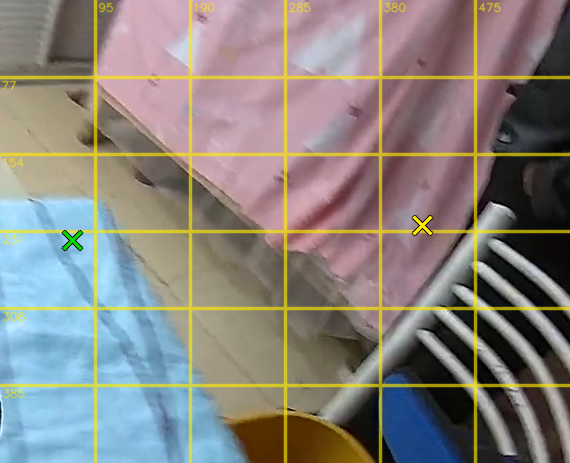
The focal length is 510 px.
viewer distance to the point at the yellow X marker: 136 centimetres
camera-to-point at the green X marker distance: 36 centimetres
